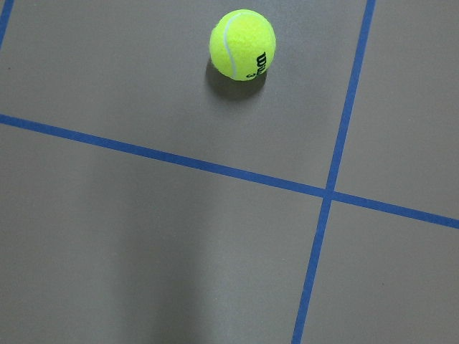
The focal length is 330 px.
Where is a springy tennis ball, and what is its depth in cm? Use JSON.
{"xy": [242, 37], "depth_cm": 31.5}
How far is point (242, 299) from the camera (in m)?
0.366
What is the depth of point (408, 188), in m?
0.375
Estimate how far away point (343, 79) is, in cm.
37.8
